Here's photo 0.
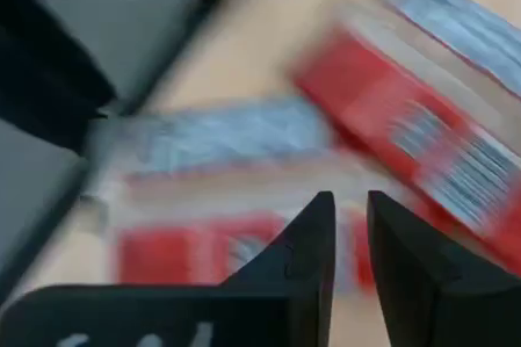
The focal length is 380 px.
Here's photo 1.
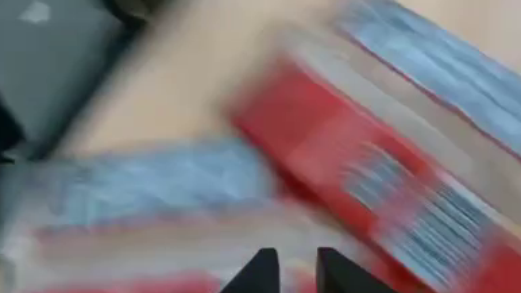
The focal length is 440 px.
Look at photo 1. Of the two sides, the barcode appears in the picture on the right.
